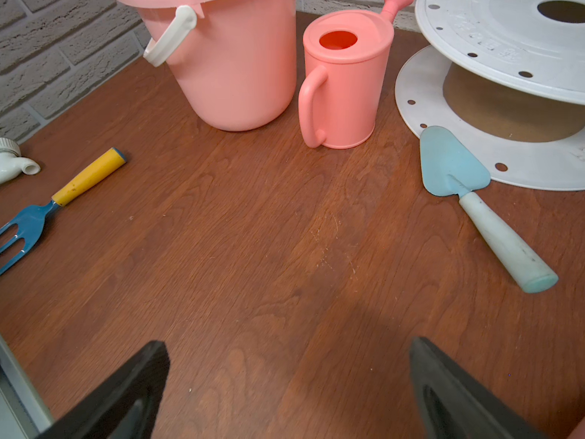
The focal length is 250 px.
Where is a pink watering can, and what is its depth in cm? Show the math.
Position in the image: (347, 38)
Edges: (304, 50), (384, 75)
Apparent size = sqrt((384 - 304)^2 + (75 - 50)^2) = 84 px
Actual size: about 9.1 cm
Distance from the camera = focal length * actual size / apparent size = 250 * 9.1 / 84 = 27.1 cm
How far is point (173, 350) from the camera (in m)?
0.24
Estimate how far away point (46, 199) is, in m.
0.36
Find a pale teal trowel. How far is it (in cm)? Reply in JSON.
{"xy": [454, 173], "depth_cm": 29.2}
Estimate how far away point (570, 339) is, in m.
0.21
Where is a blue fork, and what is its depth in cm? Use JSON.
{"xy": [28, 220], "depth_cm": 33.8}
